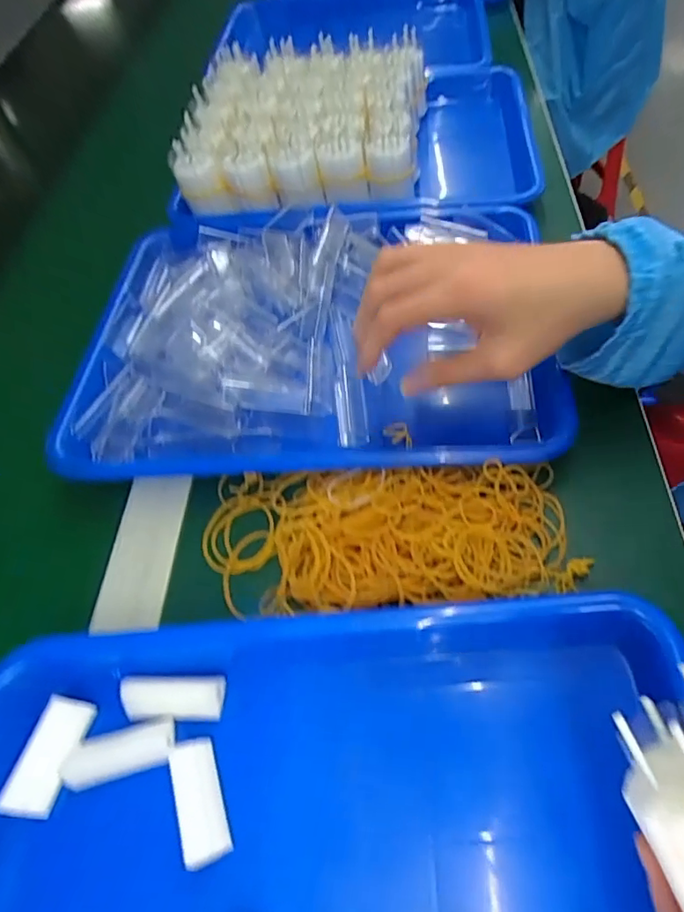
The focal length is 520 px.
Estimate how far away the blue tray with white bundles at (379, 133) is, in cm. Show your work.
Edge pixels: (172, 142), (531, 129)
Real size ~ 35.5 cm
Size in the image = sqrt((531 - 172)**2 + (142 - 129)**2) = 359 px
Depth = focal length * real size / size in the image = 520 * 35.5 / 359 = 51.4 cm
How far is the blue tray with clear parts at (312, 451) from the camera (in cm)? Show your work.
Edge pixels: (50, 431), (578, 408)
Real size ~ 39.1 cm
Size in the image = sqrt((578 - 50)**2 + (431 - 408)**2) = 529 px
Depth = focal length * real size / size in the image = 520 * 39.1 / 529 = 38.4 cm
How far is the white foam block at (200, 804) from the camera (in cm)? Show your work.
Edge pixels: (185, 741), (210, 864)
Real size ~ 5.5 cm
Size in the image = sqrt((210 - 185)**2 + (864 - 741)**2) = 126 px
Depth = focal length * real size / size in the image = 520 * 5.5 / 126 = 22.7 cm
